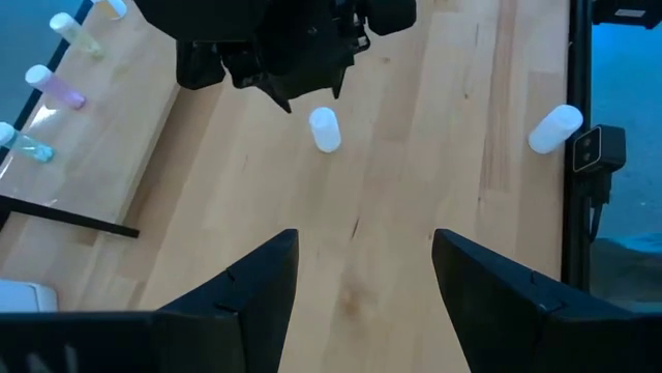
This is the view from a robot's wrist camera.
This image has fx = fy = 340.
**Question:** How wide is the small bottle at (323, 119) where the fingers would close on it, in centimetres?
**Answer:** 3.1 cm

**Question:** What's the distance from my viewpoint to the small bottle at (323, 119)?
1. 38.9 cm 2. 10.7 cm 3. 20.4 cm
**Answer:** 1. 38.9 cm

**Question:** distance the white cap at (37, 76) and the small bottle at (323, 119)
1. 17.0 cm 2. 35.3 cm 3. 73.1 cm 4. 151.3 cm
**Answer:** 2. 35.3 cm

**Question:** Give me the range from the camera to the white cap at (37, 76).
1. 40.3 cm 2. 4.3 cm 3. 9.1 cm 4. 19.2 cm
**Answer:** 1. 40.3 cm

